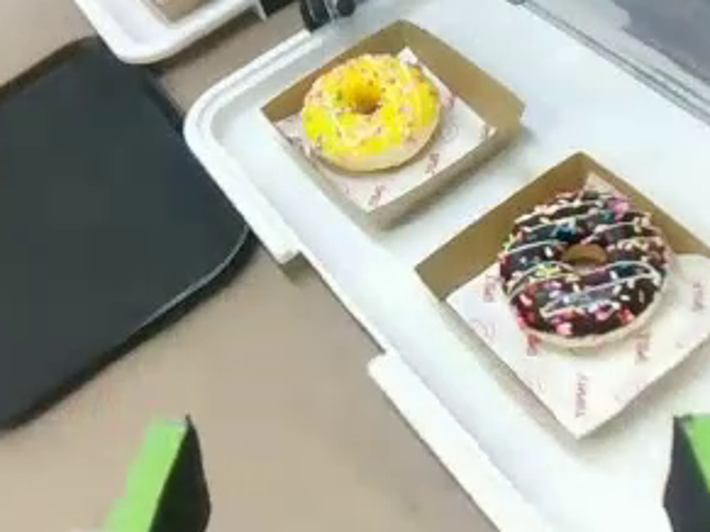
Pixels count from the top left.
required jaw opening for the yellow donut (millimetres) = 93
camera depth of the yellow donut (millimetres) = 610
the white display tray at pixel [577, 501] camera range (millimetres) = 411
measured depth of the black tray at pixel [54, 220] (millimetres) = 634
